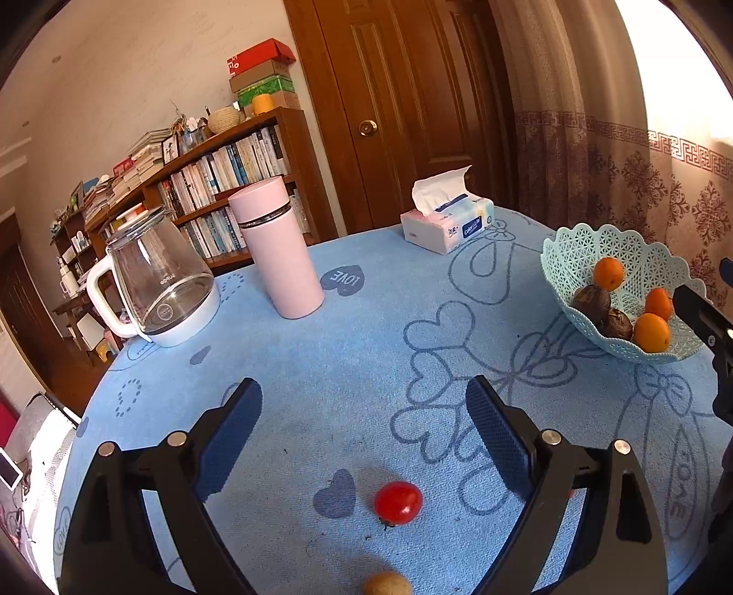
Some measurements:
By my estimate, the point at (463, 330) is 10 in from the camera.
By my estimate, the point at (478, 278) is 12 in from the camera.
By my estimate, the point at (488, 486) is 5 in from the camera.
By my estimate, the point at (291, 184) is 39 in from the camera.
By my estimate, the point at (288, 222) is 11 in from the camera.
By my estimate, the point at (315, 411) is 9 in from the camera.
The z-distance from the camera to the point at (548, 408) is 7 in.
